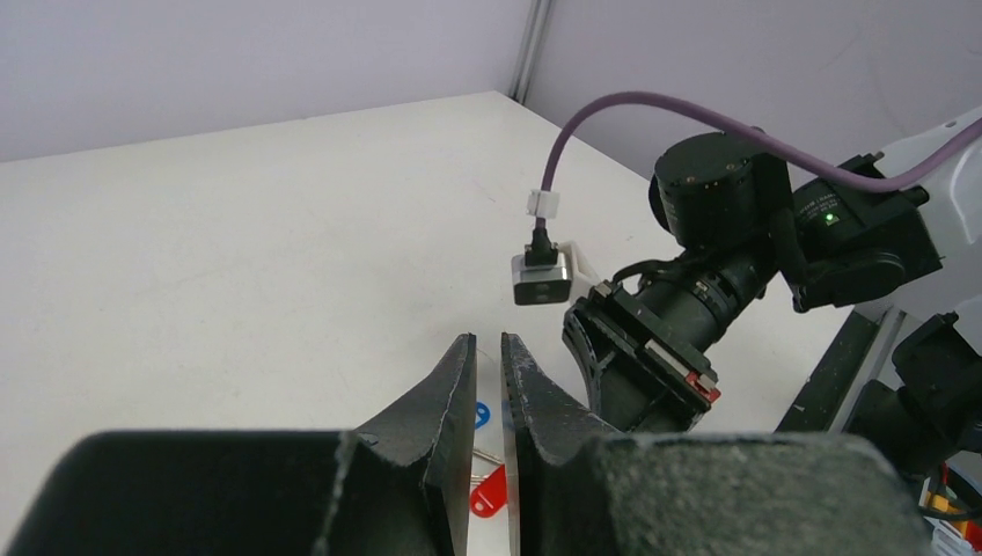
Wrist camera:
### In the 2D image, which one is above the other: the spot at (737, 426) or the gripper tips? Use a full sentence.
The gripper tips appear above the spot at (737, 426) in the 2D image.

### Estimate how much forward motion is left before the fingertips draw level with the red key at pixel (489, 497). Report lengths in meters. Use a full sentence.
Along the tool axis, the red key at pixel (489, 497) sits beyond the tool tip by 0.029 m.

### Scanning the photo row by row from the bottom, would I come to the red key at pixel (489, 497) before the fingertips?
Yes.

